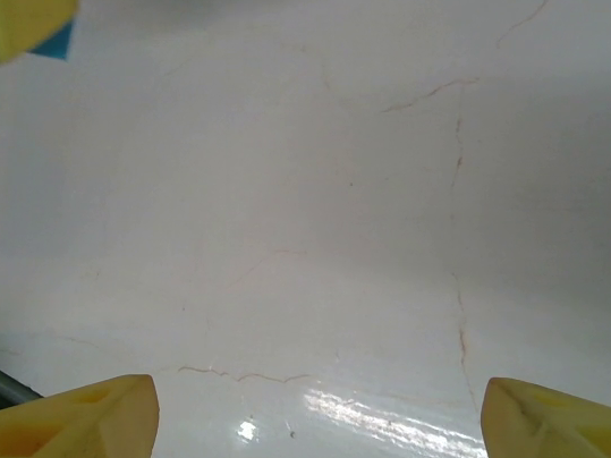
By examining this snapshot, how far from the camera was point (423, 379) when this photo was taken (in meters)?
0.187

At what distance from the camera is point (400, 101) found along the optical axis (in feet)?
0.671

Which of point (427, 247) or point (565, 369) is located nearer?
point (565, 369)

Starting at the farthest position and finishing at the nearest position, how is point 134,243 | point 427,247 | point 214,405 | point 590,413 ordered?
1. point 134,243
2. point 214,405
3. point 427,247
4. point 590,413

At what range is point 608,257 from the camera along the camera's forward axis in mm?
154

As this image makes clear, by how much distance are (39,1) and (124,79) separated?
0.172 meters

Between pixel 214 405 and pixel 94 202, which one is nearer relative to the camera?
pixel 214 405

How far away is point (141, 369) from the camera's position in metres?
0.290

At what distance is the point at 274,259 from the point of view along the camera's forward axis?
0.777ft

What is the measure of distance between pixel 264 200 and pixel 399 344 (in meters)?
0.105

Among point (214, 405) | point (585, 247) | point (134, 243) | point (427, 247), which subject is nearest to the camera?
point (585, 247)

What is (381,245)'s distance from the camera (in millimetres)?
203

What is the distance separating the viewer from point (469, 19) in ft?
0.622

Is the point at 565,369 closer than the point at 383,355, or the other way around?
the point at 565,369

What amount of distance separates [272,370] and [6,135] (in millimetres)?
375

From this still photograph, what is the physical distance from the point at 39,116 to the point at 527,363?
1.393 feet

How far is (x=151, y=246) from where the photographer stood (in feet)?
0.971

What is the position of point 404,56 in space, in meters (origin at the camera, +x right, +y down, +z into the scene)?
(0.046, -0.080, 0.205)

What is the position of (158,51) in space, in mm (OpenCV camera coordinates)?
(-101, -122, 309)

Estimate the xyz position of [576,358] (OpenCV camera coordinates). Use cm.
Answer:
(9.8, 4.7, 15.6)

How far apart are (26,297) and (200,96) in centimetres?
24.8

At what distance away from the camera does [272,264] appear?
0.779 ft

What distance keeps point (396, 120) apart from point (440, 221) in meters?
0.052
